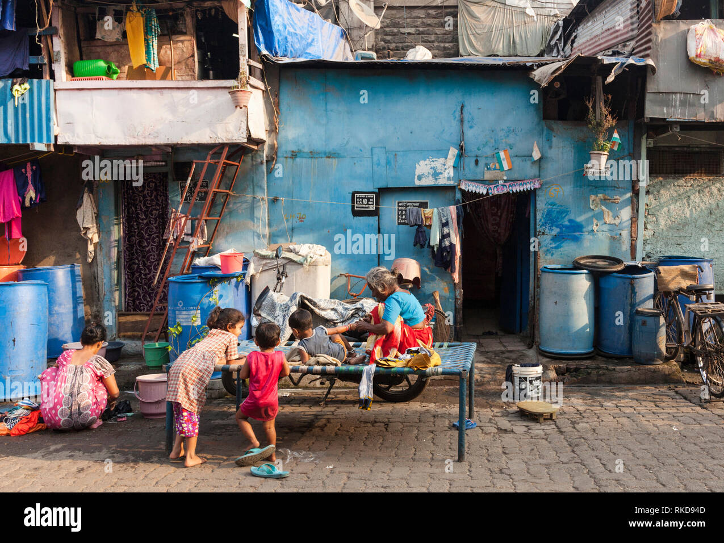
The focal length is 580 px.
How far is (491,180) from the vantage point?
9304 millimetres

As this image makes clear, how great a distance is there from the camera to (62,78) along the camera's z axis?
29.1 ft

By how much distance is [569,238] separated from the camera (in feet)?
30.4

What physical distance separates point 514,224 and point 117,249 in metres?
6.85

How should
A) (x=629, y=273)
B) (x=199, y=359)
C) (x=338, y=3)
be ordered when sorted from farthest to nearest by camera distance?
(x=338, y=3)
(x=629, y=273)
(x=199, y=359)

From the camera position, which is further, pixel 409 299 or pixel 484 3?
pixel 484 3

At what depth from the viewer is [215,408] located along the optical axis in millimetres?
6883

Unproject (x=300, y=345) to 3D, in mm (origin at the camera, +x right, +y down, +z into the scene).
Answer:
(-598, 718, 5710)

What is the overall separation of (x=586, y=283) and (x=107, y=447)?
20.6 ft

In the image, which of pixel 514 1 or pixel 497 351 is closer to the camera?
pixel 497 351

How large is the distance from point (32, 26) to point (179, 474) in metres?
8.58

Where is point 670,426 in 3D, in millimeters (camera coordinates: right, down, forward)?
(3088, 1553, 5834)

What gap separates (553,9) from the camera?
1404 centimetres

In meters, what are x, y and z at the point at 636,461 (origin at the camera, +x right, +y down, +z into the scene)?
(2.29, 1.58, 4.87)

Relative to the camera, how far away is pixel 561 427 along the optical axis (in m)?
5.91

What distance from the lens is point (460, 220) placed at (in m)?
9.19

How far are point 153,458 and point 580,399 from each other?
15.7 feet

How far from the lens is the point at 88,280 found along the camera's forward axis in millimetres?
9911

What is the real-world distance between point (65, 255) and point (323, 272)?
4705 mm

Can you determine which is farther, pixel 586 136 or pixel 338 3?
pixel 338 3

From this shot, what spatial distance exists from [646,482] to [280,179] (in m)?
6.85

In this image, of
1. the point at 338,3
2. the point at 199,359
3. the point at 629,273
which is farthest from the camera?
the point at 338,3

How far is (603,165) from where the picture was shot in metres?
8.70
